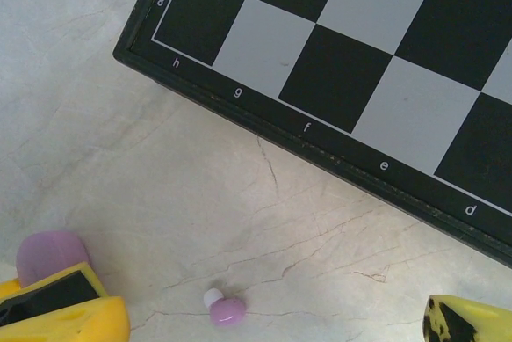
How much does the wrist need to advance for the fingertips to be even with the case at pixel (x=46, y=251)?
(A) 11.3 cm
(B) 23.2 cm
(A)
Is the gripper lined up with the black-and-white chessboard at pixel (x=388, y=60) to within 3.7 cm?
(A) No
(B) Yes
(A)
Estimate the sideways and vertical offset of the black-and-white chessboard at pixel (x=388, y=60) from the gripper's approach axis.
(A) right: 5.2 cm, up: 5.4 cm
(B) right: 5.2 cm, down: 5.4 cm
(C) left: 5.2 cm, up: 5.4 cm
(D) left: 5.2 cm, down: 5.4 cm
(A)
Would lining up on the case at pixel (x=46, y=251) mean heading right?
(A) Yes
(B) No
(B)
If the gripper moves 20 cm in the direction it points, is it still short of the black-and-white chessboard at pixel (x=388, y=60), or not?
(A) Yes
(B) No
(B)
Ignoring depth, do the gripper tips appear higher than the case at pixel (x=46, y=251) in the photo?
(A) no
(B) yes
(A)
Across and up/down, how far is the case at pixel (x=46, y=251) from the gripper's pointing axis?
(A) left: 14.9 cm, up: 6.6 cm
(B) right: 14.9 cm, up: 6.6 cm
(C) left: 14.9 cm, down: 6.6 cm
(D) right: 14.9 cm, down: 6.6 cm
(C)
